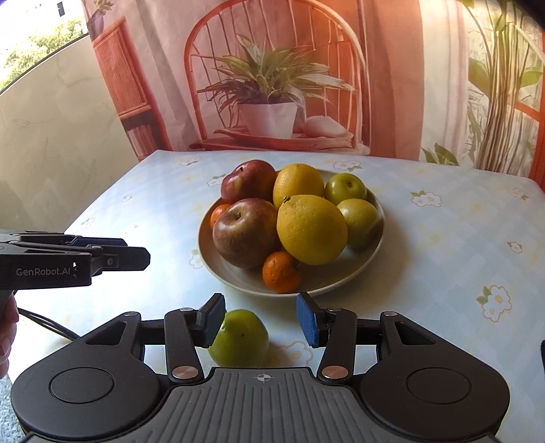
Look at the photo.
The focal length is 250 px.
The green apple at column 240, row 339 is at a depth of 0.13 m.
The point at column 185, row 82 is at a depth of 0.52 m.
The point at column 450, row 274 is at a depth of 0.20 m.
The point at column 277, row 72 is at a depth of 0.43 m.
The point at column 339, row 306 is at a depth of 0.21 m.
